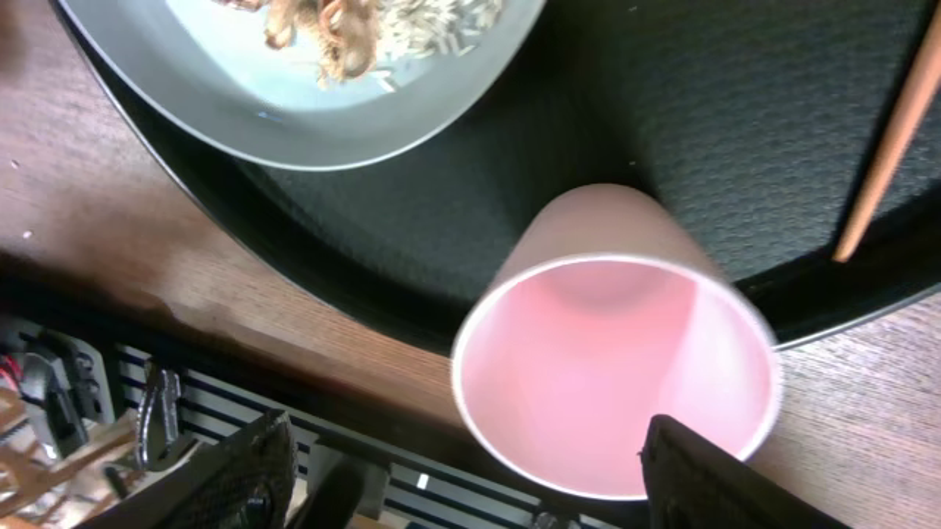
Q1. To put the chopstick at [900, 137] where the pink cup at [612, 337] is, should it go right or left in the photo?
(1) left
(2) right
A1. (1) left

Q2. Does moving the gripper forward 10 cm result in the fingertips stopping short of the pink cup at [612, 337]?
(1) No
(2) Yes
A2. (1) No

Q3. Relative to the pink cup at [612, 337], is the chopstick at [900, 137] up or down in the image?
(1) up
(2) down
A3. (1) up

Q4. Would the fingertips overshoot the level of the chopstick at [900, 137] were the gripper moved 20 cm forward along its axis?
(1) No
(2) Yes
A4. (2) Yes

